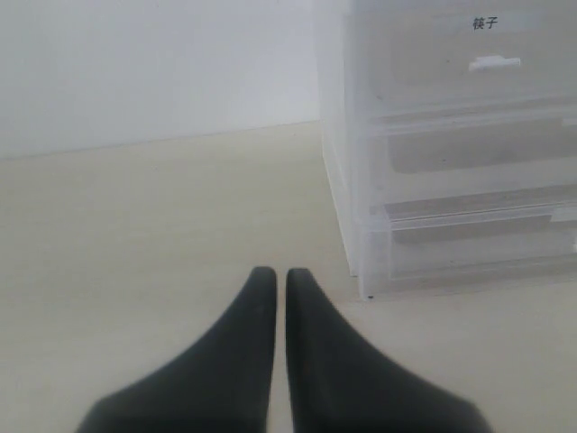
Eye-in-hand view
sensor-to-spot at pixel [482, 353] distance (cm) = 32.0
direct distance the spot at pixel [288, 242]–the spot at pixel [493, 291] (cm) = 19.0
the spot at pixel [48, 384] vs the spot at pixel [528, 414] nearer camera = spot at pixel [528, 414]
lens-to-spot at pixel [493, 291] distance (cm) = 36.7
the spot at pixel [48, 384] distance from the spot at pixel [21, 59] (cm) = 45.4
